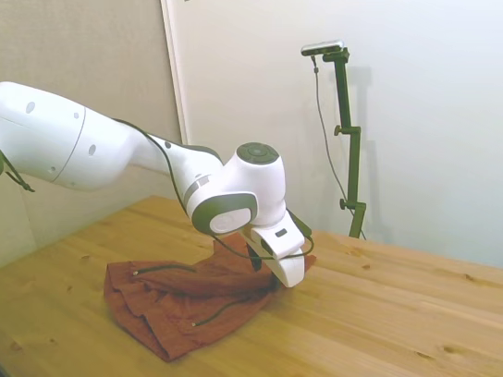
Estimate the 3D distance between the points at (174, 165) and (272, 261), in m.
0.255
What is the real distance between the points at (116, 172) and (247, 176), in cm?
20.4
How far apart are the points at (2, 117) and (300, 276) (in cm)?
53.0
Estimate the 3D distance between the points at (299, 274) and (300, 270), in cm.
1.0
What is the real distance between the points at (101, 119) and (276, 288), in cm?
50.0
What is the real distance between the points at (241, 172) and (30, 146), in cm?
30.1
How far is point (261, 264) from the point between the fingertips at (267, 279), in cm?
3.5
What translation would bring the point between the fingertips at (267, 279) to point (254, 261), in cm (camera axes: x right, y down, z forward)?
-2.7, -3.7, 0.5
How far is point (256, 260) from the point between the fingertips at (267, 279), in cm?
4.7
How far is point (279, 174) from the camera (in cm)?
58.3
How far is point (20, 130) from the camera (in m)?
0.400
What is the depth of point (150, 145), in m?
0.593
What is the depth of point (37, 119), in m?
0.408
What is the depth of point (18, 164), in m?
0.414
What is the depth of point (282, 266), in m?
0.621
